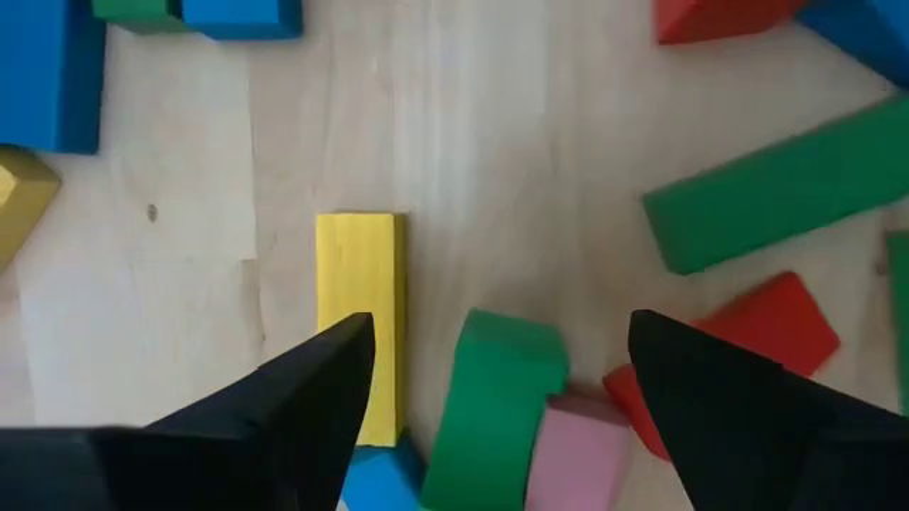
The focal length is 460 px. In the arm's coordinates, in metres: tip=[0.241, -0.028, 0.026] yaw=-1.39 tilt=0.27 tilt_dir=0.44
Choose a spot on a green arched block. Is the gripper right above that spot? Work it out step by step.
Green arched block: at (489, 405)
Spot straight below the gripper: (499, 313)
Gap right in the image ≈ -0.002 m
Gap up in the image ≈ -0.024 m
Image right, in the arm's axes = (cos(yaw), sin(yaw)) = (cos(-1.39), sin(-1.39)) = (0.180, -0.984)
Image up, in the arm's axes = (-sin(yaw), cos(yaw)) = (0.984, 0.180)
Move = gap right × image right + gap up × image up = -0.002 × (0.180, -0.984) + (-0.024) × (0.984, 0.180) = (-0.024, -0.002) m
Target = tip + move = (0.241, -0.028) + (-0.024, -0.002) = (0.217, -0.030) m
Length of the move = √((-0.024)² + (-0.002)²) = 0.024 m
Lined up (within 0.02 m)? 0.024 ≥ 0.02, so no
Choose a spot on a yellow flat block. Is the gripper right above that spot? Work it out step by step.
Yellow flat block: at (358, 261)
Spot straight below the gripper: (499, 313)
Gap right in the image ≈ -0.041 m
Gap up in the image ≈ 0.017 m
Image right, in the arm's axes = (cos(yaw), sin(yaw)) = (cos(-1.39), sin(-1.39)) = (0.180, -0.984)
Image up, in the arm's axes = (-sin(yaw), cos(yaw)) = (0.984, 0.180)
Move = gap right × image right + gap up × image up = -0.041 × (0.180, -0.984) + 0.017 × (0.984, 0.180) = (0.009, 0.043) m
Target = tip + move = (0.241, -0.028) + (0.009, 0.043) = (0.250, 0.015) m
Length of the move = √(0.009² + 0.043²) = 0.044 m
Lined up (within 0.02 m)? 0.044 ≥ 0.02, so no
